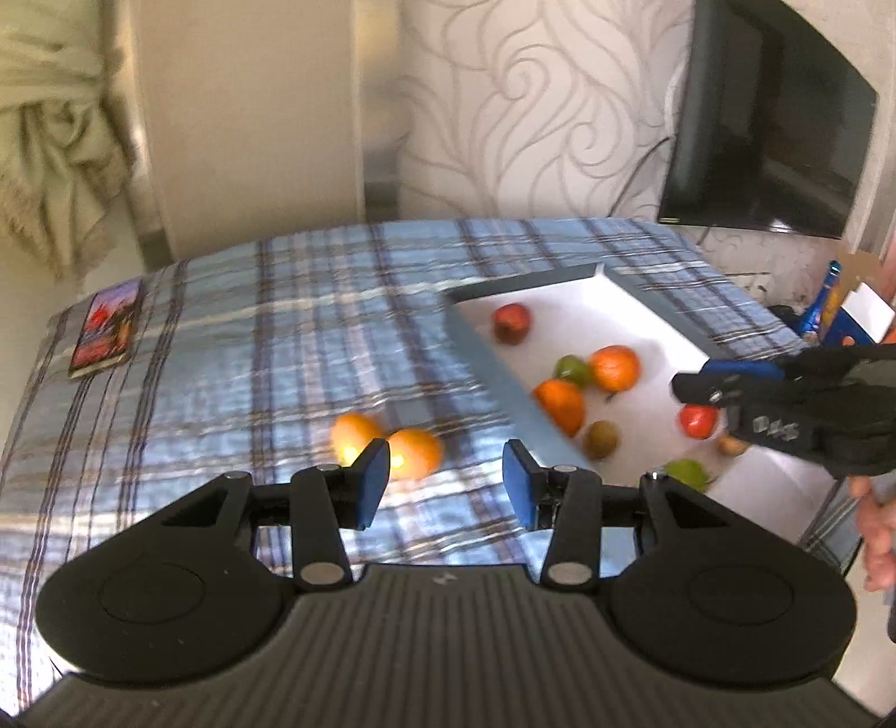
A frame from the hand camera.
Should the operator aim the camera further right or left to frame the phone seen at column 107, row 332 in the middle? left
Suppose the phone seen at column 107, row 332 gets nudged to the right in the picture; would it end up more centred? yes
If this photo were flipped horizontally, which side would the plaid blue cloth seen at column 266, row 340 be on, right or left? right
